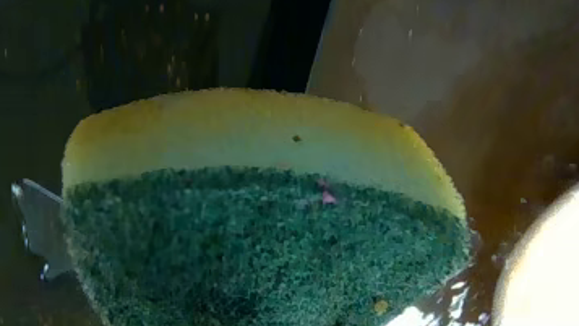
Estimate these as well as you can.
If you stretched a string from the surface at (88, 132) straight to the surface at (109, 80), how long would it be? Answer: 12.9 cm.
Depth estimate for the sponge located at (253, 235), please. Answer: 7.4 cm.
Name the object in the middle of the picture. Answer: A scrubbing sponge
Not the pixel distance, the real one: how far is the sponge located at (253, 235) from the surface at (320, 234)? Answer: 1.0 cm.
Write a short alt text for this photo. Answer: A close-up of a yellow and dark green scrubbing sponge above a dim, wet-looking surface.
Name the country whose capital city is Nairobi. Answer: Nairobi is the capital of Kenya.
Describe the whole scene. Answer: A two-layered sponge, pale yellow on one side and dark green on the other, fills much of the view, with a small pink speck on its green part. Behind it, the surface is dark on the left and brown and shiny on the right. A bright, pale rounded shape shows at the right edge.
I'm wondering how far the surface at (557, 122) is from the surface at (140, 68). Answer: 18.7 cm.
